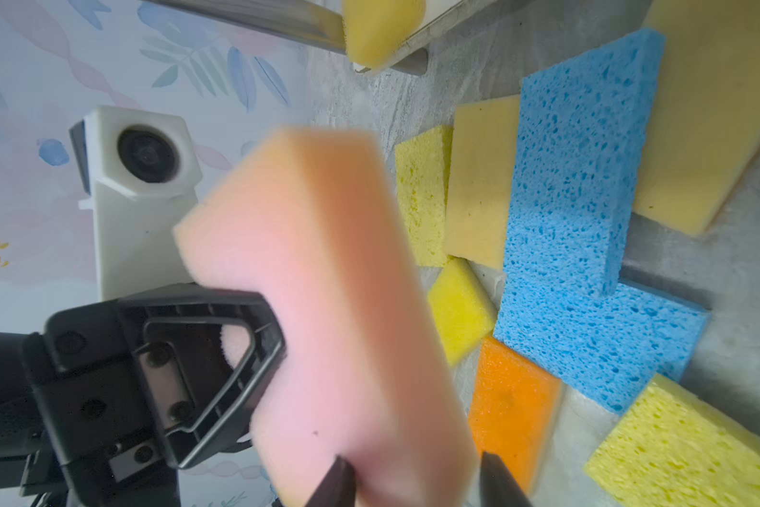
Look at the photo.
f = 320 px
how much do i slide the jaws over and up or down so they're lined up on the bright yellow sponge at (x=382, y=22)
2.0 centimetres left, 14.0 centimetres up

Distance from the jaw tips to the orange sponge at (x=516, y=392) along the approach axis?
12.8 centimetres

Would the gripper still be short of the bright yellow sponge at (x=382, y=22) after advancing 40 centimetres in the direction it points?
no

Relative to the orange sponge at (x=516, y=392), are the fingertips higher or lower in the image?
lower

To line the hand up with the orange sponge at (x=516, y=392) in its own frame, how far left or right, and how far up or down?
8.0 centimetres right, 9.4 centimetres down

